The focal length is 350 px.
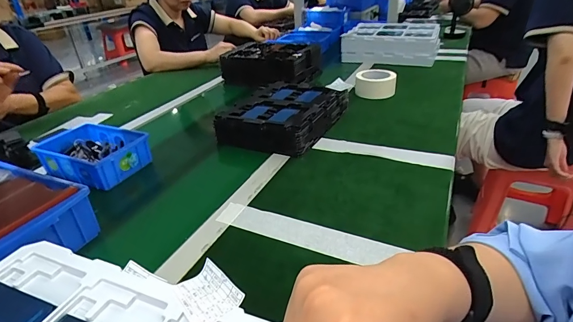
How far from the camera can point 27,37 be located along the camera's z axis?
106.1 centimetres

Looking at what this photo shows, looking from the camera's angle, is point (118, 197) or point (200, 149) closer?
point (118, 197)

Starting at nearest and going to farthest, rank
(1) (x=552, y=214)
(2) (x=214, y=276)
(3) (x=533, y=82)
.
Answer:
(2) (x=214, y=276), (3) (x=533, y=82), (1) (x=552, y=214)

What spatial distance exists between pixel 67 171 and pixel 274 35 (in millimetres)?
990

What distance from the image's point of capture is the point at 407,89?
101.3 centimetres

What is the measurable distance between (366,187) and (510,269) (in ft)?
1.074

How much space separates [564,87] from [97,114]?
1269 millimetres

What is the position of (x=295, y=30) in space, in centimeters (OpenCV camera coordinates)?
(4.0, -56.2, 150.7)

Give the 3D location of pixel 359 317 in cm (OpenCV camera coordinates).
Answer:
(3.8, 8.1, 18.0)

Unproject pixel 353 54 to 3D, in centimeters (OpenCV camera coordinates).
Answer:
(24.0, -38.4, 125.8)

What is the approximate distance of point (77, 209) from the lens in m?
0.499

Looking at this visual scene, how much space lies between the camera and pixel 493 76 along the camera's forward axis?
185.1 cm

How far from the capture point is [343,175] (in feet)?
2.110

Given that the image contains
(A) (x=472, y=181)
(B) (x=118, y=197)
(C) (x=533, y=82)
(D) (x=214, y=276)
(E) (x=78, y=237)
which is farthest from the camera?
(A) (x=472, y=181)

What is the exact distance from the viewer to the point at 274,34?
1419 mm

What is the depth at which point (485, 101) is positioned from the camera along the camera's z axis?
1.384 m

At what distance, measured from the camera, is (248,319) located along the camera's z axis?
291 millimetres

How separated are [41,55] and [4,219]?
32.53 inches

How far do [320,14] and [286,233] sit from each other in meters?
1.303

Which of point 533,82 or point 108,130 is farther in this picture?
point 533,82

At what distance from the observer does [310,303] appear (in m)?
0.191

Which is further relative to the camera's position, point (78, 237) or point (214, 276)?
point (78, 237)

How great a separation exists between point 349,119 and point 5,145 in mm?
741
